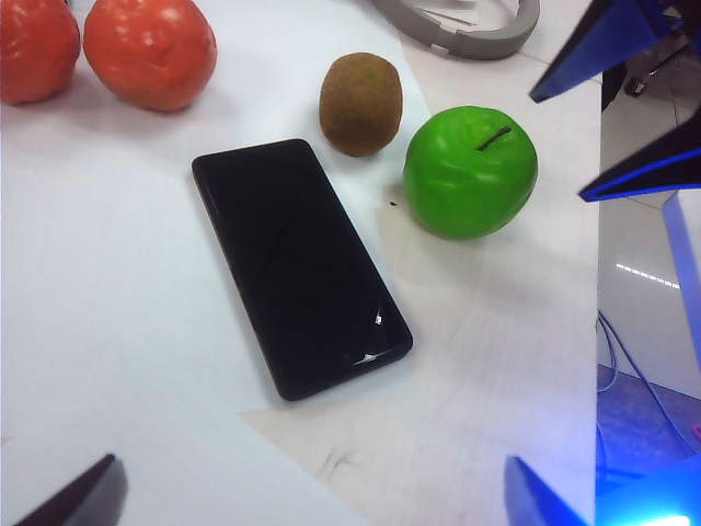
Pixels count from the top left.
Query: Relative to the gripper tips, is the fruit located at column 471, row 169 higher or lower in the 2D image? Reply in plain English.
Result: The fruit located at column 471, row 169 is higher in the 2D image.
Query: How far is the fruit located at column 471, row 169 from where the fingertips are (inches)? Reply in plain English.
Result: The gap between the jaw tips and the fruit located at column 471, row 169 is about 8.7in.
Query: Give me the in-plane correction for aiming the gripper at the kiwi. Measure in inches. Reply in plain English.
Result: The sideways and vertical offset from the gripper's axis to the kiwi is 0.3in right and 0.9in up.
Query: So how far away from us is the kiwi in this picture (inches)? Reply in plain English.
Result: Along the camera's viewing axis, the kiwi is 12.7in out.
